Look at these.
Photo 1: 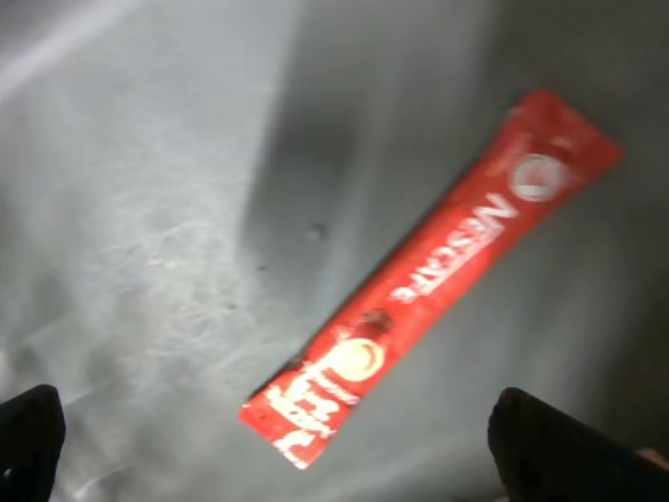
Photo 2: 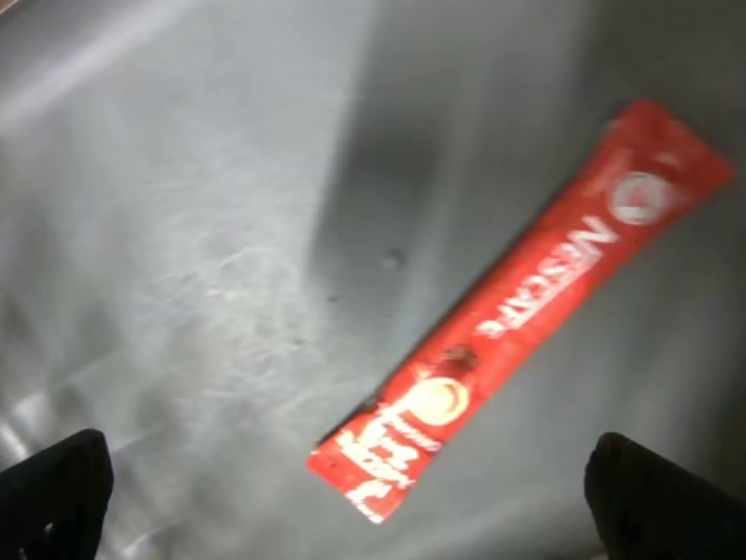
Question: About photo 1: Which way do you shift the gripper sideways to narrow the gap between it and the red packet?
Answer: right

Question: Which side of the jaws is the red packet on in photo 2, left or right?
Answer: right

